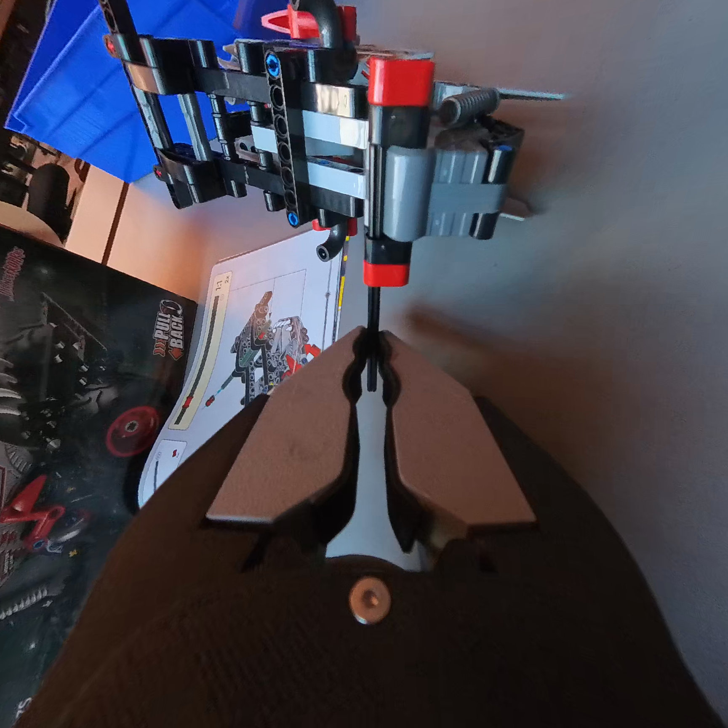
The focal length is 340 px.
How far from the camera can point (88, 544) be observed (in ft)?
0.65

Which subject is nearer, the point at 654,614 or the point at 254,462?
the point at 654,614

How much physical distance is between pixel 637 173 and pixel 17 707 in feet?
1.19

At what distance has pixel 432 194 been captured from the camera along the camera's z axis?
9.4 centimetres

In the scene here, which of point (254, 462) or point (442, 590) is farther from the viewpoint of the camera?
point (254, 462)

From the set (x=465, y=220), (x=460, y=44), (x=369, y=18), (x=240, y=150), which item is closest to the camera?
(x=465, y=220)

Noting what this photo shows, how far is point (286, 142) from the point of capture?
113 millimetres

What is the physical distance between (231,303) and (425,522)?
0.714 feet

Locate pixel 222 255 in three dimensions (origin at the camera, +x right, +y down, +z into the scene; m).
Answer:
(-0.109, -0.084, 0.265)

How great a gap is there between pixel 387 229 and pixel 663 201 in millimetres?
101

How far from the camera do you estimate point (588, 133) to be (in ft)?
0.44

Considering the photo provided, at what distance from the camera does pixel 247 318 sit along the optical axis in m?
0.23

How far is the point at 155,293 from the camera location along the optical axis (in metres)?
0.24

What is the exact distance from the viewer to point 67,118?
1.033 ft

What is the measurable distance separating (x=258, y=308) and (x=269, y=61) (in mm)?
141

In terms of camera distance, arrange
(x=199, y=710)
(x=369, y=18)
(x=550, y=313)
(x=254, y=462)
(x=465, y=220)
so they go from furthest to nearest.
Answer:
1. (x=369, y=18)
2. (x=550, y=313)
3. (x=465, y=220)
4. (x=254, y=462)
5. (x=199, y=710)

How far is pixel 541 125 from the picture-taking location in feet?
0.48

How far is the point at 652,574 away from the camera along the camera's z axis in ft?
0.31

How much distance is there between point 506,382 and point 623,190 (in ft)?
0.27

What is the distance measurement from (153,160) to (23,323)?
0.883ft

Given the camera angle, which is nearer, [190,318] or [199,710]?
[199,710]

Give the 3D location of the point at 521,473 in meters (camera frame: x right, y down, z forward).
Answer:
(0.034, 0.024, 0.073)

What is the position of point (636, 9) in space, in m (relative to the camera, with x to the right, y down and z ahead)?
(0.110, -0.144, 0.134)
